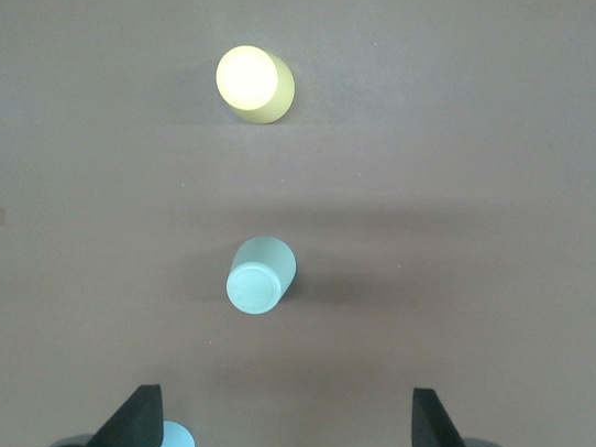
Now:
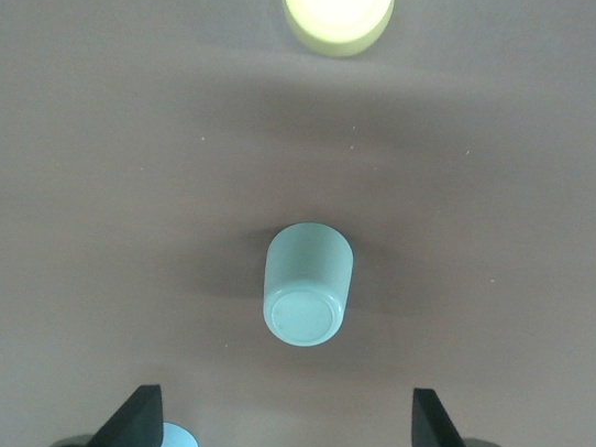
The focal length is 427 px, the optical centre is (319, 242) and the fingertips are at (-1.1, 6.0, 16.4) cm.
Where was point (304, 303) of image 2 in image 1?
[252, 279]
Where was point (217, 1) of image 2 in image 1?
[185, 98]
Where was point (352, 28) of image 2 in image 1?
[258, 101]
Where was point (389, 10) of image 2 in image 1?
[284, 89]
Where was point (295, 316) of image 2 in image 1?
[247, 290]
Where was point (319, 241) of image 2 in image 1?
[264, 243]
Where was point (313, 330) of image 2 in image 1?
[262, 299]
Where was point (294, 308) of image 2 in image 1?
[246, 284]
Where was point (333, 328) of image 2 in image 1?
[275, 297]
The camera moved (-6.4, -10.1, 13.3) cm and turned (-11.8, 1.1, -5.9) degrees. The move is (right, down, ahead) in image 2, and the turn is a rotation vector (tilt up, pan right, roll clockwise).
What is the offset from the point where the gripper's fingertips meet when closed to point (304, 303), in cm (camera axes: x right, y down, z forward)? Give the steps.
Match in image 1: (252, 279)
Lens distortion: small
Corrected for the turn = (252, 279) rotated by (11.8, -1.1, 5.9) degrees = (244, 183)
Disparity in y = 183 − 303 = -120 px
Pixels from centre = 183 − 242 = -59 px
Depth = (focal length × move down − pixels from centre × move ahead) / disparity = (427 × (-10.1) − (-59) × 13.3) / (-120) = (-4312.7 − (-784.7)) / (-120) = -3528 / (-120) = 29.4 cm
Right of the camera = (x − centre x) × depth / focal length = (304 − 319) × 29.4 / 427 = -1.0 cm
Down from the camera = (y − centre y) × depth / focal length = (303 − 242) × 29.4 / 427 = 4.2 cm
Offset = (right, down, depth) − fingertips = (-1.0, 4.2, 29.4) − (-1.1, 6.0, 16.4) = (0.1, -1.8, 13.0) cm
Would the fingertips close on that exact spot? no
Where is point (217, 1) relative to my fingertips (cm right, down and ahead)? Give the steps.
Match in image 1: (185, 98)
Lens distortion: small
Corrected for the turn = (185, 98) rotated by (11.8, -1.1, 5.9) degrees = (184, -26)
Disparity in x = 184 − 217 = -33 px
Pixels from centre = 184 − 319 = -135 px
Depth = (focal length × move right − pixels from centre × move ahead) / disparity = (427 × (-6.4) − (-135) × 13.3) / (-33) = (-2732.8 − (-1795.5)) / (-33) = -937.3 / (-33) = 28.4 cm
Right of the camera ≈ -6.8 cm
Down from the camera ≈ -16.2 cm
Offset = (right, down, depth) − fingertips = (-6.8, -16.2, 28.4) − (-1.1, 6.0, 16.4) = (-5.7, -22.2, 12.0) cm
Would the fingertips close on that exact spot? no
